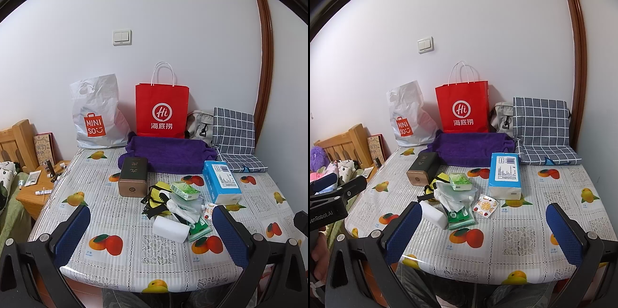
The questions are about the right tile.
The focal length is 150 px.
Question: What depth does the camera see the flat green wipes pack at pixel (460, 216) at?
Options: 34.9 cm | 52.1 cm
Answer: 34.9 cm

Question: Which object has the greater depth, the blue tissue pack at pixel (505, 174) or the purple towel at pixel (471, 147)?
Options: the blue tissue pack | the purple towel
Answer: the purple towel

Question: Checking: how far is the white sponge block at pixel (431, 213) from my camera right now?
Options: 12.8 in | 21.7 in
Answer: 12.8 in

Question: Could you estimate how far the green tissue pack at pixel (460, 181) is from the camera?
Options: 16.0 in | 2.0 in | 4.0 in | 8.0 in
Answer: 16.0 in

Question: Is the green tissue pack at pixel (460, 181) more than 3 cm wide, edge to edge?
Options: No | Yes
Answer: Yes

